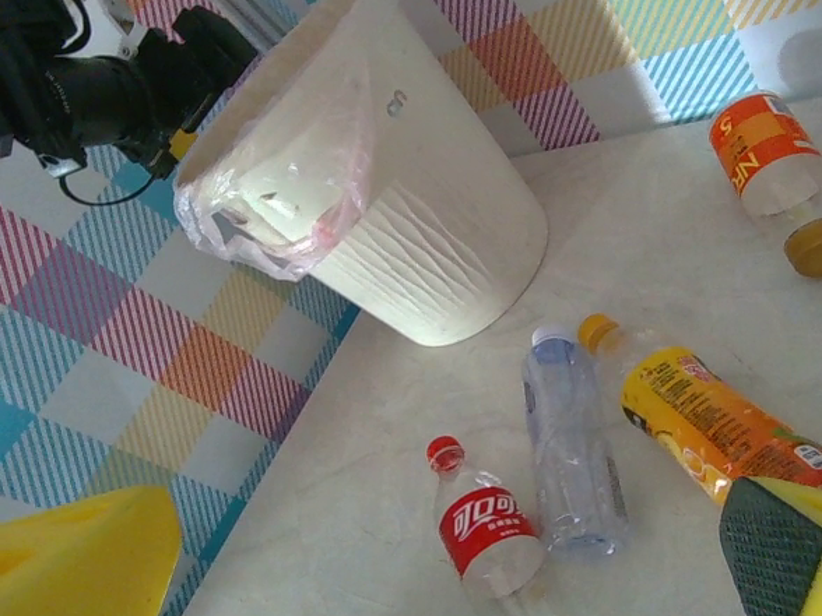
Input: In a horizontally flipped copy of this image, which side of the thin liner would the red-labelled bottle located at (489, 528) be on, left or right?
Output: Left.
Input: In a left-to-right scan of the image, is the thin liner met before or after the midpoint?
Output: Before.
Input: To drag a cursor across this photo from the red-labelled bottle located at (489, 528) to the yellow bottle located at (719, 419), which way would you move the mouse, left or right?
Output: Right.
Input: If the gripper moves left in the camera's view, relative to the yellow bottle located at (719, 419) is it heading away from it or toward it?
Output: Away from it.
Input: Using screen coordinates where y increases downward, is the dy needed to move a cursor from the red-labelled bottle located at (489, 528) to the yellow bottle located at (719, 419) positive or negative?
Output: Negative.
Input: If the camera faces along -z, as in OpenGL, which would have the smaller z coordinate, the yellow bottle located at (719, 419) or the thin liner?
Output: The thin liner.
